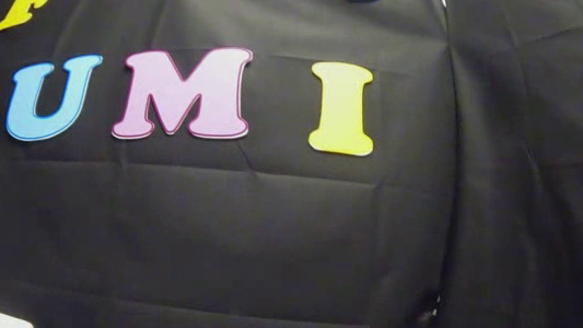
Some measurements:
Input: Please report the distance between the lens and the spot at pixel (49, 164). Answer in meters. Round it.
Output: Around 0.90 meters
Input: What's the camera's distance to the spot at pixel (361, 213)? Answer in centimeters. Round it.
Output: Around 92 centimeters
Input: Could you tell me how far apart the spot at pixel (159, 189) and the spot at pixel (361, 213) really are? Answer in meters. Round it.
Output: Around 0.55 meters
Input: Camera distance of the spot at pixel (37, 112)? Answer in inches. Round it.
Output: Around 37 inches
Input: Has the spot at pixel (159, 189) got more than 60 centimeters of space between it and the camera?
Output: Yes
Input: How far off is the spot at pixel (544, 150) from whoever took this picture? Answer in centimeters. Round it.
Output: Around 64 centimeters
